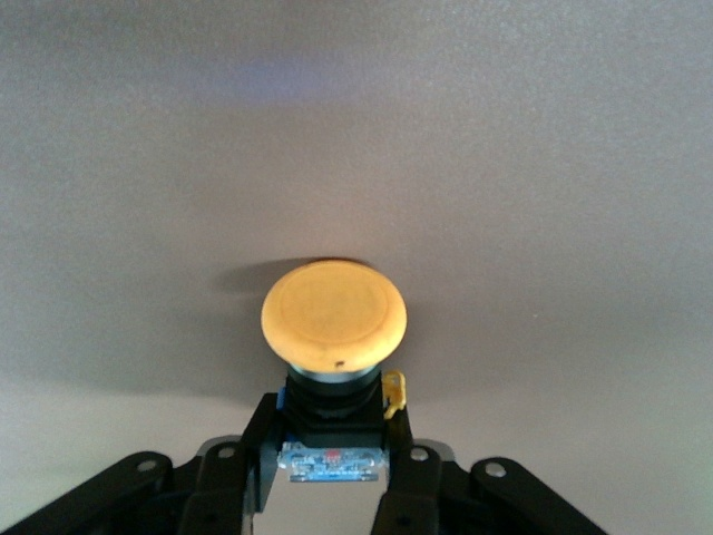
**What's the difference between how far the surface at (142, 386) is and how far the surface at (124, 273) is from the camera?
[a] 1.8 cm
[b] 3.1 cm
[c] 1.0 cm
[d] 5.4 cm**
[b] 3.1 cm

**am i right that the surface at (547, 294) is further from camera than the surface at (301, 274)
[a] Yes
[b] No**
[a] Yes

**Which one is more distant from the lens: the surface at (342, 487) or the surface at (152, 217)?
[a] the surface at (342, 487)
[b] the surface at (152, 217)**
[a] the surface at (342, 487)

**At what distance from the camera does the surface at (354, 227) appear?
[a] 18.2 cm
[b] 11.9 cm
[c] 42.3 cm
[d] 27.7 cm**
[b] 11.9 cm

